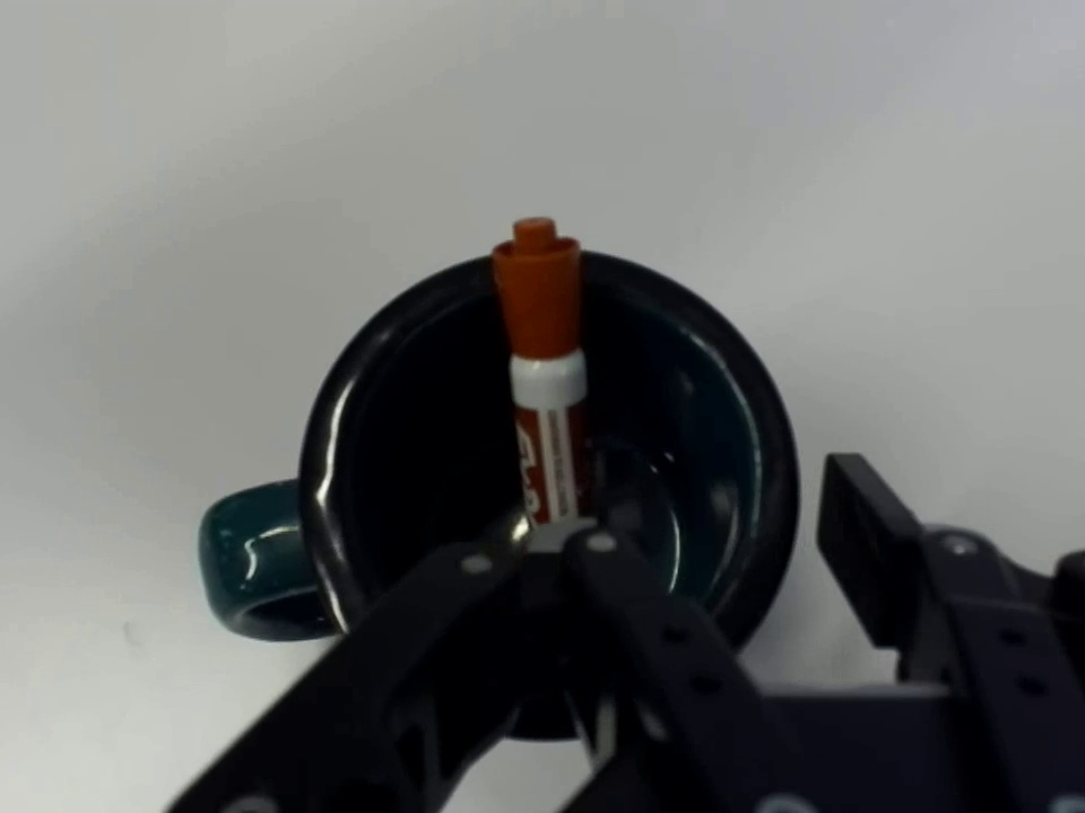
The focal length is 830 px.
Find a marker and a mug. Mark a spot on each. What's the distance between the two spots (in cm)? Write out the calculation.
Marker: at (537, 261), depth ≈ 16.3 cm
Mug: at (406, 487), depth ≈ 18.7 cm
Difference across the image ≈ 5.6 cm
Depth difference = 18.7 - 16.3 = 2.4 cm
Straight-line distance = sqrt(difference across the image^2 + depth difference^2) = sqrt(5.6^2 + 2.4^2) = 6.1 cm
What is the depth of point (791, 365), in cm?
28.2
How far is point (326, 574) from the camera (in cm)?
15.9
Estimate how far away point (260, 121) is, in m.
0.310
